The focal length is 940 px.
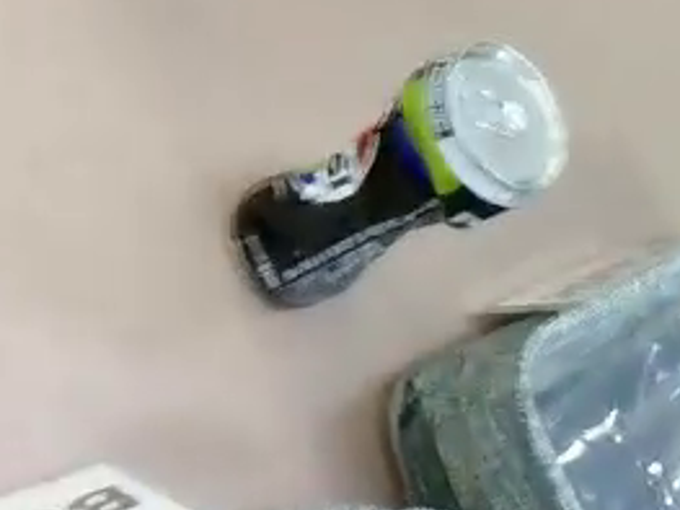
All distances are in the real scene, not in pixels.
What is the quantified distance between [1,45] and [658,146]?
403 mm

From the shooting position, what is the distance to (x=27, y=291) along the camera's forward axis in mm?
322

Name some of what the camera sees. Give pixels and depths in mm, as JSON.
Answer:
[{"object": "black can", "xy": [396, 172], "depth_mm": 311}]

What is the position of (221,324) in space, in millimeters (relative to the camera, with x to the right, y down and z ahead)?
(-46, 27, 362)

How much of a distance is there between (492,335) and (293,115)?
0.131m

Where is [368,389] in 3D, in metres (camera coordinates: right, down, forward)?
(0.011, 0.056, 0.391)

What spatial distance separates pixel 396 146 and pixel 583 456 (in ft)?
0.674

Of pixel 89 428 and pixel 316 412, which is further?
pixel 316 412

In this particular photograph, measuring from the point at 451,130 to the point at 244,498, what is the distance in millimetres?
157

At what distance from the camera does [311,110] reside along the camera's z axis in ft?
1.385

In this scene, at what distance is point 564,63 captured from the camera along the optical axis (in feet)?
1.775

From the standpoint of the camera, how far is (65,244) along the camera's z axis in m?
0.336

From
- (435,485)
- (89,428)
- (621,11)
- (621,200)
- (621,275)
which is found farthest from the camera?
(621,11)

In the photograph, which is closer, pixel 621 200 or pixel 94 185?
pixel 94 185

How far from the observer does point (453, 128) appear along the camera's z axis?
285mm

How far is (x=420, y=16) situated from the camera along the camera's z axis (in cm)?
48.4

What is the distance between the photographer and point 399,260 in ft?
1.386

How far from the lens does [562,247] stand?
487 millimetres
